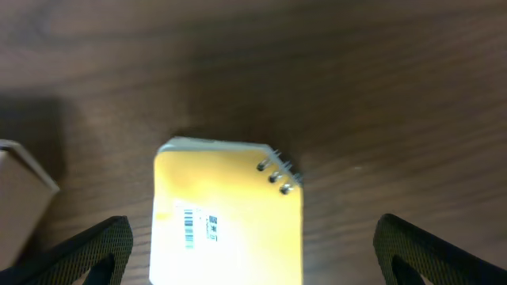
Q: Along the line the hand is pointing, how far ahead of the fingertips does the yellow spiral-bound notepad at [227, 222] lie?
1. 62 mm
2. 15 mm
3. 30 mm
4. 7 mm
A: 3. 30 mm
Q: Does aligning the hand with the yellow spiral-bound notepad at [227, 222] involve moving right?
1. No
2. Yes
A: 1. No
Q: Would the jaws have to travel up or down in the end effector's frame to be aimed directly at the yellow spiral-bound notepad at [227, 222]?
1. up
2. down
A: 2. down
